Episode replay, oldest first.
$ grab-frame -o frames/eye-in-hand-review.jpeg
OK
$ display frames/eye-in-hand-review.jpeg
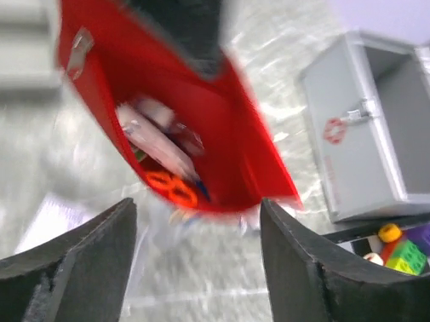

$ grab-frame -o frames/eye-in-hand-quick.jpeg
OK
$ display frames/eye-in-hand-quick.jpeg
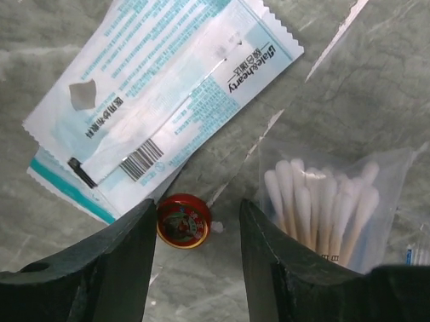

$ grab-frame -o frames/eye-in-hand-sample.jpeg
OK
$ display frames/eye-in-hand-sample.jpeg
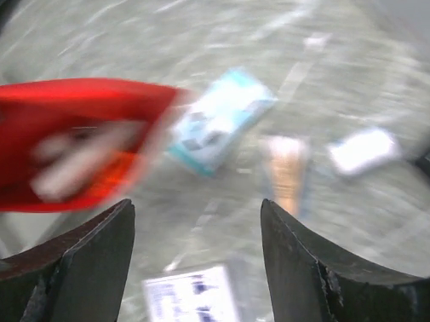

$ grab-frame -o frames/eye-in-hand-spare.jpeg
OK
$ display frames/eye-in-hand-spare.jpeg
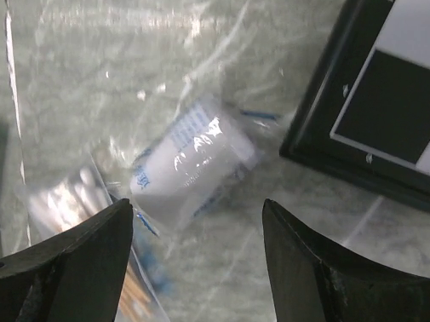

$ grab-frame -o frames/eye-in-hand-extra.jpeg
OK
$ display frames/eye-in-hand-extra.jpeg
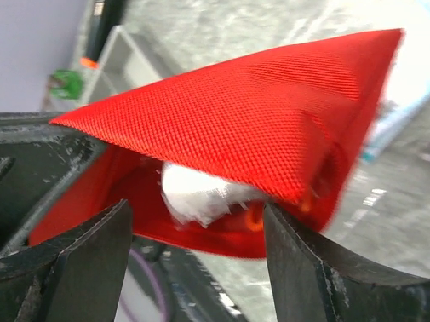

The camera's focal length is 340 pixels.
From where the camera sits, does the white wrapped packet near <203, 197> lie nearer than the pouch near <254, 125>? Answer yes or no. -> No
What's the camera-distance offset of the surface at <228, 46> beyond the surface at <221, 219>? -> By about 0.197 m.
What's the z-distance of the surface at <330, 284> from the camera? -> I'd say 0.066 m.
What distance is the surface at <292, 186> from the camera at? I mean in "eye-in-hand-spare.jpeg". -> Depth: 0.165 m.
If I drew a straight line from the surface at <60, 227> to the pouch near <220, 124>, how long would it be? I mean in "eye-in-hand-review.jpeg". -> ~0.219 m
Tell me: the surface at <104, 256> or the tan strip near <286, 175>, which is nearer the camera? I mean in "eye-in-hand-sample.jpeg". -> I'd say the surface at <104, 256>.
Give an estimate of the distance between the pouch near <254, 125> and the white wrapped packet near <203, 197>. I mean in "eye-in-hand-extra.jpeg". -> About 0.066 m, straight-line.
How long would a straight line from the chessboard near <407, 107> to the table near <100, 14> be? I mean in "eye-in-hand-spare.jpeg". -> Roughly 0.136 m.
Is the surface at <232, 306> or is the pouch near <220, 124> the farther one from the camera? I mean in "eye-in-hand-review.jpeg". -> My answer is the surface at <232, 306>.
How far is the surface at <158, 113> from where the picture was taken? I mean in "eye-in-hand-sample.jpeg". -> Close to 0.213 m.
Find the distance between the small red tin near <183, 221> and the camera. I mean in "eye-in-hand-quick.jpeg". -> Looks like 0.148 m.
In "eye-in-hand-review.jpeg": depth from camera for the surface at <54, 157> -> Maybe 0.360 m.
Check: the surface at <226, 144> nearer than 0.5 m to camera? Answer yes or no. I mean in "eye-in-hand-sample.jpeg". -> Yes
